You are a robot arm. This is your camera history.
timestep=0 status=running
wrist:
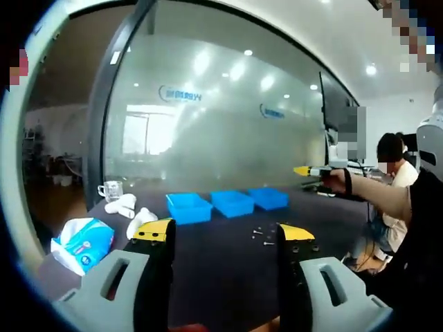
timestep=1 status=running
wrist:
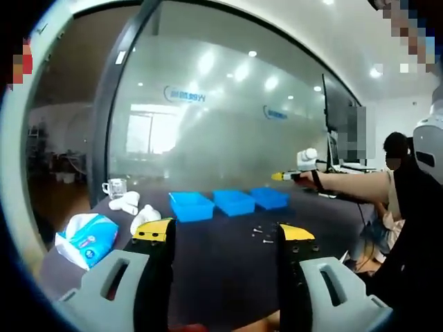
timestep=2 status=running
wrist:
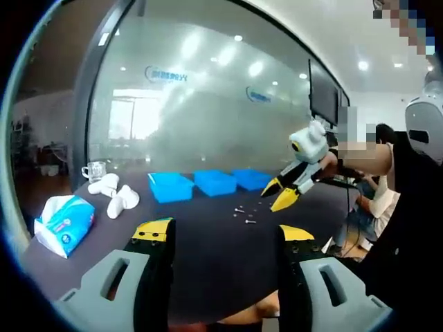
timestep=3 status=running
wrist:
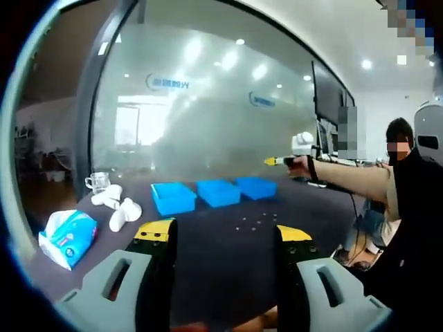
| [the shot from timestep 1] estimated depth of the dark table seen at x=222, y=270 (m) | 0.212 |
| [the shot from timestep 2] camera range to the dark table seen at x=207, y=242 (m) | 0.237 |
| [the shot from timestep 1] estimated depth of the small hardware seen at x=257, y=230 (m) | 0.371 |
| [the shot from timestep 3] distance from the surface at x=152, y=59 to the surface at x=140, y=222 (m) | 0.779 |
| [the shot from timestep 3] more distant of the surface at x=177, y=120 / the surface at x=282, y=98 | surface at x=282, y=98 |
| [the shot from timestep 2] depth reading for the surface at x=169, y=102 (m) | 0.680 |
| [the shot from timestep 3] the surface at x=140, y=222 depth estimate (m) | 0.306 |
